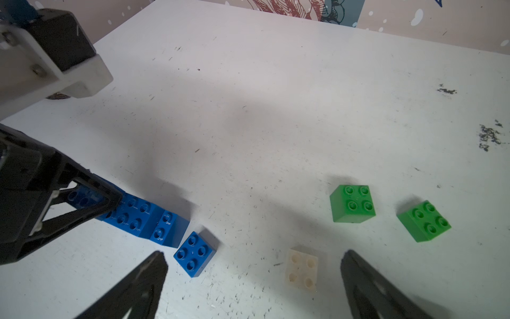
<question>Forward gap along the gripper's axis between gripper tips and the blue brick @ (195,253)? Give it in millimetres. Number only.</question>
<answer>70</answer>
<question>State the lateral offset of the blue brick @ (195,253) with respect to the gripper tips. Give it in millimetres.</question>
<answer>left: 65</answer>
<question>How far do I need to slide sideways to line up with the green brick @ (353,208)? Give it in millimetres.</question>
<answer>right: 105</answer>
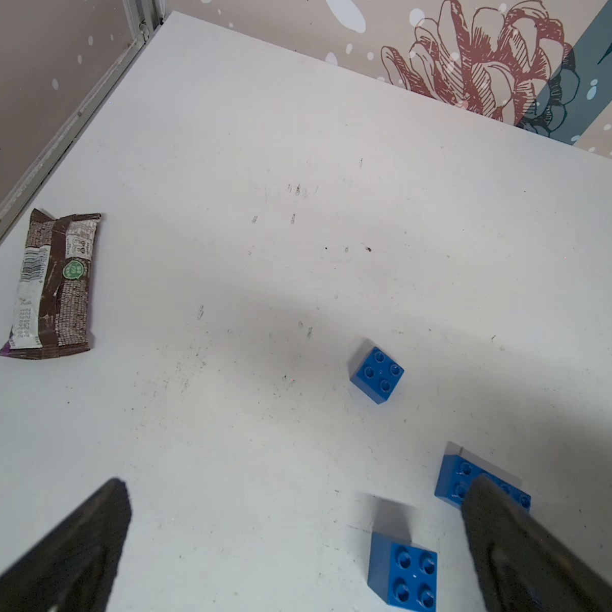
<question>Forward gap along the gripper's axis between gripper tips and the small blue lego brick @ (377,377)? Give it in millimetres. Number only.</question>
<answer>166</answer>
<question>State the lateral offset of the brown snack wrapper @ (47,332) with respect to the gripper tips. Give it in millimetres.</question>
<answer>left: 193</answer>
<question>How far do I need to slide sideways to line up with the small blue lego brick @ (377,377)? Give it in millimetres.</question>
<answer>right: 68</answer>
